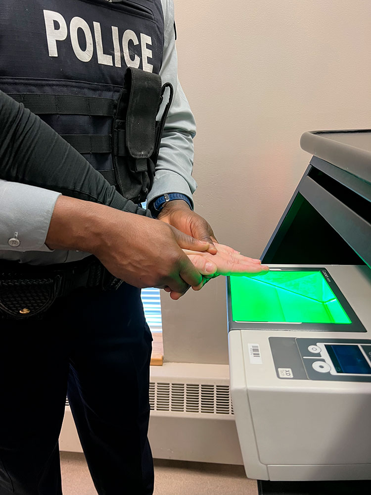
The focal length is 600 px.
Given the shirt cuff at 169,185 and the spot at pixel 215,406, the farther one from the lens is the spot at pixel 215,406.
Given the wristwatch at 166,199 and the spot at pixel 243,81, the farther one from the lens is the spot at pixel 243,81.
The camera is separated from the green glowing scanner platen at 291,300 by 1.013 m.
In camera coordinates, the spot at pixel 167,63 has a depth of 1.104 m.
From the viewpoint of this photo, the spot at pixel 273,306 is 0.991 m away.
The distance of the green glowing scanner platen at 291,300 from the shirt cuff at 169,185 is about 0.300 m.
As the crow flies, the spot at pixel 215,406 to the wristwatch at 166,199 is 0.625 m.
